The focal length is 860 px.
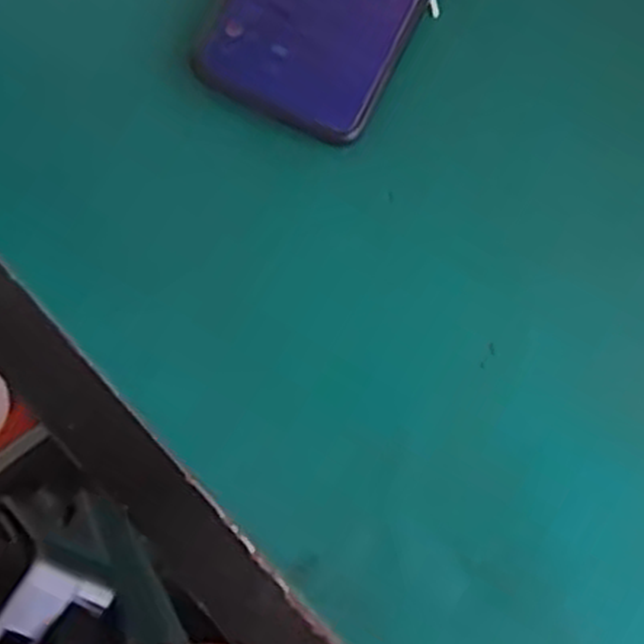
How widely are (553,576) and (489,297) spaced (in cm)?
11.3

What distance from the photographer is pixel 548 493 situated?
32.9 centimetres

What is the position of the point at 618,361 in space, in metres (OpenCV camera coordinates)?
(0.119, 0.016, 0.331)

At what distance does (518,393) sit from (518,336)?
0.076ft

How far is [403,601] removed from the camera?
330 mm

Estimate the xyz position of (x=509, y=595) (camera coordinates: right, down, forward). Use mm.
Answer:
(72, 105, 323)

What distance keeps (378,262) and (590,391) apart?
103 millimetres

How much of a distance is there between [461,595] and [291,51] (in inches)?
9.13

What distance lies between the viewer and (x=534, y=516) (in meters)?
0.328

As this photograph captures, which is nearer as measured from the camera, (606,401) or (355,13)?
(606,401)

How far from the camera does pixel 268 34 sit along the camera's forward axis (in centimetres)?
36.7

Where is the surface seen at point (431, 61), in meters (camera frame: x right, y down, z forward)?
(0.048, -0.113, 0.372)

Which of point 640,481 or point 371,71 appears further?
point 371,71

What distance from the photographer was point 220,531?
0.339m

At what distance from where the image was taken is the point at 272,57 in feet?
1.203

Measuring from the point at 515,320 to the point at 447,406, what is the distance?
45mm

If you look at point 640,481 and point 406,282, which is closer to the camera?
point 640,481

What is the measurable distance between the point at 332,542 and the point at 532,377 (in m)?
0.103

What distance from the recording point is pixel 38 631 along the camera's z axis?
13.9 centimetres

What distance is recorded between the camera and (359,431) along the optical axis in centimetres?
34.8

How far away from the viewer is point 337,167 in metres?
0.370
